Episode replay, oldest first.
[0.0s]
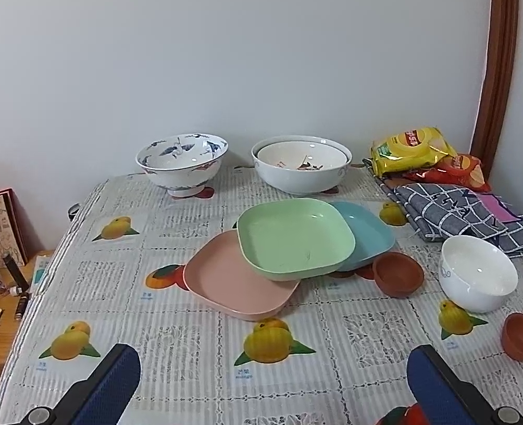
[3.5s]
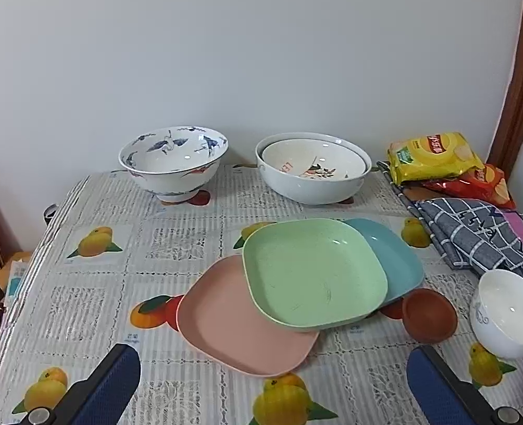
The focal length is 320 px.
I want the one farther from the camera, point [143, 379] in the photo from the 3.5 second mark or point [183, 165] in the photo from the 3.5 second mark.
I'd go with point [183, 165] in the photo from the 3.5 second mark.

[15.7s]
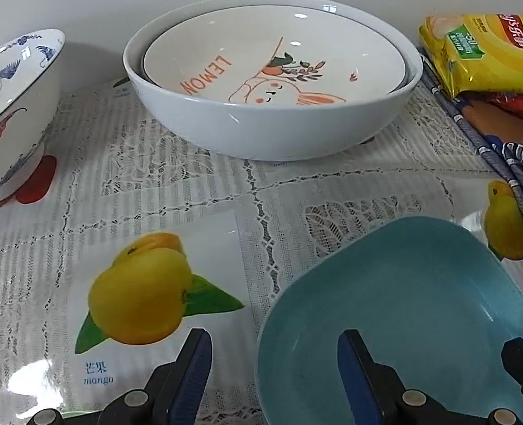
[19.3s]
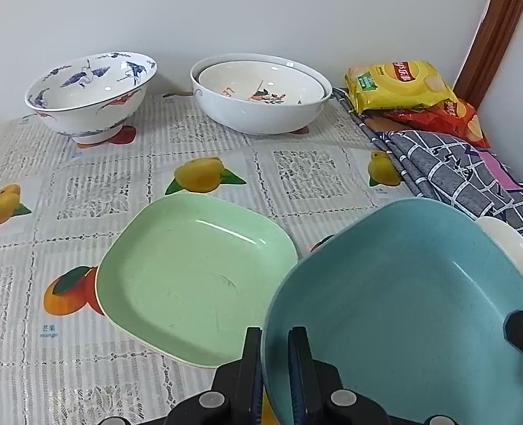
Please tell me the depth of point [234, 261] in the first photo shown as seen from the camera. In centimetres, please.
Around 43 cm.

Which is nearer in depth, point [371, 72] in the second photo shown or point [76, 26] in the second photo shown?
Going with point [76, 26] in the second photo shown.

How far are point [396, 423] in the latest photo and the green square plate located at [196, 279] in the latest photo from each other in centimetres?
About 21 cm.

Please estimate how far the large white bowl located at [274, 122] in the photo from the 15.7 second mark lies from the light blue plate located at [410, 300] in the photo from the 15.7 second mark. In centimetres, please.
Somewhere around 11 cm.

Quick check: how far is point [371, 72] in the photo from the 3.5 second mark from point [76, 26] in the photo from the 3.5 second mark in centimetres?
roughly 57 cm

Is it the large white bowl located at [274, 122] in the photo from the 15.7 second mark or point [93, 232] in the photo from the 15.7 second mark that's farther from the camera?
Point [93, 232] in the photo from the 15.7 second mark, I'd say.

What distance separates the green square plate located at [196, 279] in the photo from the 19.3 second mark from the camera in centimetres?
That's 25 cm.

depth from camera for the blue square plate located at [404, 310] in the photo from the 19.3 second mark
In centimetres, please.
The depth is 14 cm.

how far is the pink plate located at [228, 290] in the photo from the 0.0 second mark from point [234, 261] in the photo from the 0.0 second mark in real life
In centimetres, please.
5 cm or so.

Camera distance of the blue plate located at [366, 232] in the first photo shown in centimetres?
49 cm or so.

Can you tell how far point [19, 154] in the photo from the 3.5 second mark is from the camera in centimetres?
It's about 55 cm away.

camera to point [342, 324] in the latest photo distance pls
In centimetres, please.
Point [342, 324] in the latest photo sits about 13 cm away.

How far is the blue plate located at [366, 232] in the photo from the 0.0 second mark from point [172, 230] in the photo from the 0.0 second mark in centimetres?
Best guess: 31 cm.

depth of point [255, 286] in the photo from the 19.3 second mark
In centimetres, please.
Approximately 26 cm.

